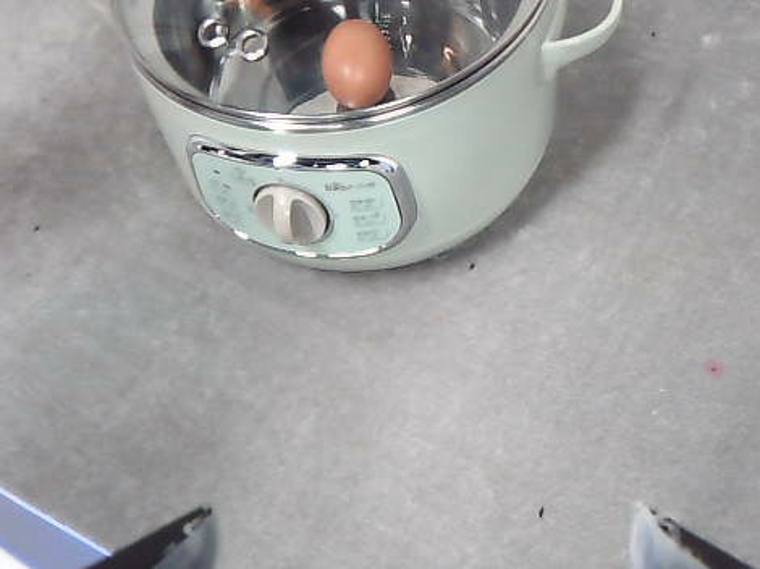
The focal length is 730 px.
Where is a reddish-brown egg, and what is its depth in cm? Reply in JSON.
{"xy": [358, 62], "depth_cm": 42.5}
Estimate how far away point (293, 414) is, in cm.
42.8
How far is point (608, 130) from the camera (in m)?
0.50
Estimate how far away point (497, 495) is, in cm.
39.9
